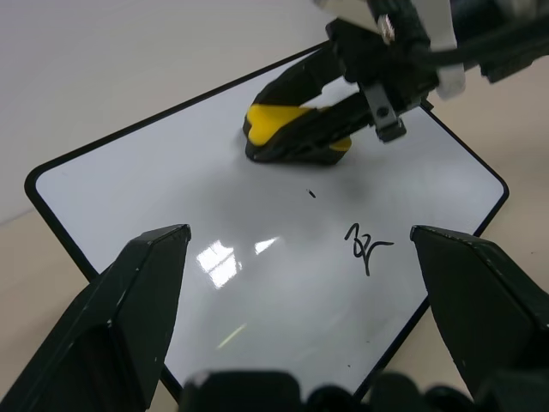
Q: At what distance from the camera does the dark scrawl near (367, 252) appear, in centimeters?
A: 20.8 cm
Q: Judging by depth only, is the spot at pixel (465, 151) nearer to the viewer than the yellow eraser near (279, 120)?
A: No
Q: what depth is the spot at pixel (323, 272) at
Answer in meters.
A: 0.196 m
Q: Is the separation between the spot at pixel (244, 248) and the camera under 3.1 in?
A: No
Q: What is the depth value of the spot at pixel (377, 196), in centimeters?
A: 23.0 cm
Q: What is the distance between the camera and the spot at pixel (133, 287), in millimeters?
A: 66 mm
